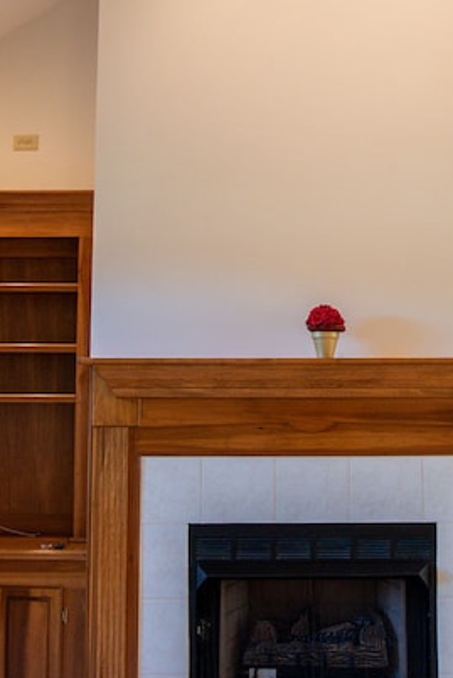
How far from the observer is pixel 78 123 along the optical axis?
18.8 feet

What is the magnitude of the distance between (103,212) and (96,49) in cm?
104

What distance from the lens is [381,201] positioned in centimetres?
488

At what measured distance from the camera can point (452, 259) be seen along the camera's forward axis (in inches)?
191

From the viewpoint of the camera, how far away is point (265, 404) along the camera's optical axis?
4854 mm

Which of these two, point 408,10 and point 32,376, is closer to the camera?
point 408,10

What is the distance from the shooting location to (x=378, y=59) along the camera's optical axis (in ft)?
16.1

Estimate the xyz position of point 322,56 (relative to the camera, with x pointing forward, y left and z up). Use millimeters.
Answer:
(4925, -397, 1176)

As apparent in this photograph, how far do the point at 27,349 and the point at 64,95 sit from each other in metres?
1.25

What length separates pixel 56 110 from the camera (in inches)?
226

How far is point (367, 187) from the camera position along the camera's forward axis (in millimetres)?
4880

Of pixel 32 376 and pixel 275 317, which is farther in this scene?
pixel 32 376

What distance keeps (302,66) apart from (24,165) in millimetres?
1550

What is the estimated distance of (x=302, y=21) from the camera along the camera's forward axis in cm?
493

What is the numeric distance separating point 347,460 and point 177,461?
68 centimetres

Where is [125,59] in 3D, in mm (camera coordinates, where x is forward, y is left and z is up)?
(4984, 421, 1164)

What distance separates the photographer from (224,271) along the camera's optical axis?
4.90 metres

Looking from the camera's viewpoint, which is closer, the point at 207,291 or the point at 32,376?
the point at 207,291

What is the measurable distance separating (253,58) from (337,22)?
15.1 inches

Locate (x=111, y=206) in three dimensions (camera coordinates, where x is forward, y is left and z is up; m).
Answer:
(4.96, 0.47, 0.55)

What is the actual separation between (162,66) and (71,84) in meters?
0.92
